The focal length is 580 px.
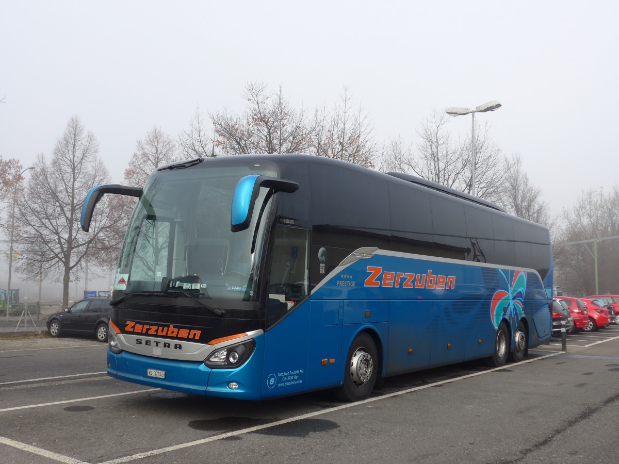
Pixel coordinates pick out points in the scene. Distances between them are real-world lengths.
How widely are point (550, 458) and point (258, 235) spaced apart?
13.1 feet

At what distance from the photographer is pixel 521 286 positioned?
15000 mm

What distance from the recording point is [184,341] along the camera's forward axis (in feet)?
23.2

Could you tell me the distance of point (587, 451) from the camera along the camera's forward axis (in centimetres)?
620

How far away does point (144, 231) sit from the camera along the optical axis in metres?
7.95

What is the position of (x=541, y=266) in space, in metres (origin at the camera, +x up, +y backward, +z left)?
(-0.96, -16.34, -6.48)

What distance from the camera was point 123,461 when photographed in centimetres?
536

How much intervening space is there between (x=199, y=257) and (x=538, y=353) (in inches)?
542

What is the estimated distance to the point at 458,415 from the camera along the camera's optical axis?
313 inches

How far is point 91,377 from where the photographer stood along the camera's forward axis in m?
10.5

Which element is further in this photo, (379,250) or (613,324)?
(613,324)

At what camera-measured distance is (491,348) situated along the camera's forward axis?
13.6 meters

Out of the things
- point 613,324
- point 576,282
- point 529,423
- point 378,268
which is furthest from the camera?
point 576,282

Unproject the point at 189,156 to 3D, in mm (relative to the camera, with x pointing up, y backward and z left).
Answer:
(3158, -24594, 5047)

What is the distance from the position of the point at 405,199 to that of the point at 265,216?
379 cm

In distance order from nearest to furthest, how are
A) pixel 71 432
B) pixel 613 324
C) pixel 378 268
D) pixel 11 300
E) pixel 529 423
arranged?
pixel 71 432 → pixel 529 423 → pixel 378 268 → pixel 613 324 → pixel 11 300

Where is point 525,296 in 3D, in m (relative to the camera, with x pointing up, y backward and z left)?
(-1.70, -15.30, -5.65)

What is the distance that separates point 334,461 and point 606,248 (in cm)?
6545

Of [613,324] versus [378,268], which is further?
[613,324]

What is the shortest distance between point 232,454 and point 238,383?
1207 millimetres

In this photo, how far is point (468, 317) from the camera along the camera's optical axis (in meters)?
12.2

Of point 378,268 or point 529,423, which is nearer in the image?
point 529,423

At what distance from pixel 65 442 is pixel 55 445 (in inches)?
5.3
